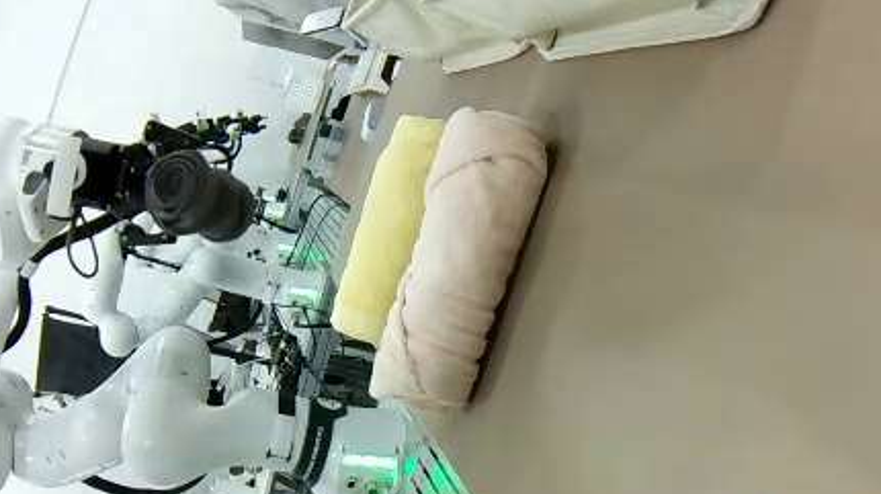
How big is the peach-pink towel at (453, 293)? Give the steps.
Real span ~ 20.9 cm
Edges: (421, 406), (506, 115)
Span in the image = sqrt((506 - 421)**2 + (406 - 115)**2) = 303 px
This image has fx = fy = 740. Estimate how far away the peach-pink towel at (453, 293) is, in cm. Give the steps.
Depth = focal length * real span / span in the image = 740 * 20.9 / 303 = 51.0 cm
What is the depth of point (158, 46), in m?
4.14
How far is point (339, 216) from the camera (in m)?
2.46
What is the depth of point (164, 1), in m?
4.07
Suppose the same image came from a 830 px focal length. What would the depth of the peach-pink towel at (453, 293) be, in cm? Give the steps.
Depth = focal length * real span / span in the image = 830 * 20.9 / 303 = 57.3 cm
